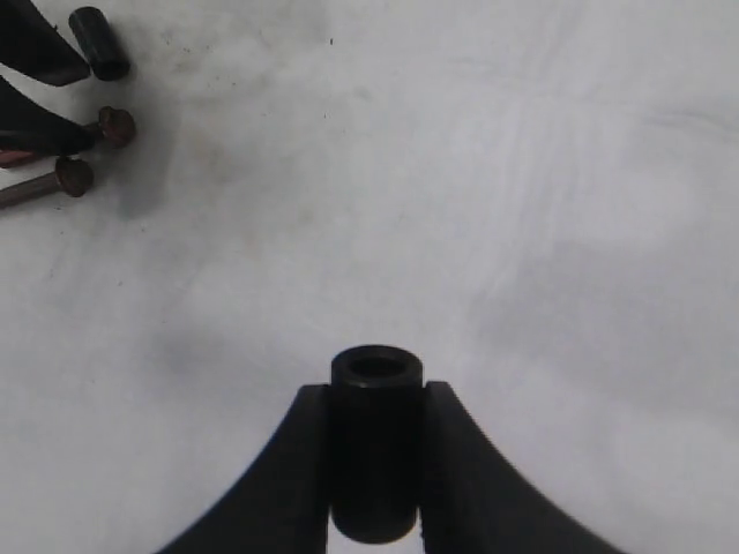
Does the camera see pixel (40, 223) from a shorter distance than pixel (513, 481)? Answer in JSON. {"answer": false}
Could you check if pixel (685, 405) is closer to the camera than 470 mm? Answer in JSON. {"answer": true}
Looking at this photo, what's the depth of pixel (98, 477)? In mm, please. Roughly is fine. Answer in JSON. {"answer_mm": 265}
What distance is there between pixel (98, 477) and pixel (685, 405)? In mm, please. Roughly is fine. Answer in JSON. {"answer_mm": 262}
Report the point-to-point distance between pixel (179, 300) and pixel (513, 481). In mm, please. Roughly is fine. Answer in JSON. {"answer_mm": 221}
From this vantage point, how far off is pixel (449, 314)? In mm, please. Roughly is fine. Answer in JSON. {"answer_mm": 255}
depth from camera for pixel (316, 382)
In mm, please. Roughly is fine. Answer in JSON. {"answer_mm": 260}
